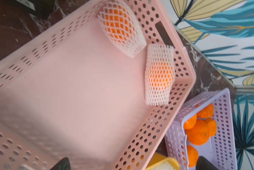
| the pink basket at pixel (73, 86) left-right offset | Left by 114 mm |
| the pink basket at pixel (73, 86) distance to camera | 243 mm |
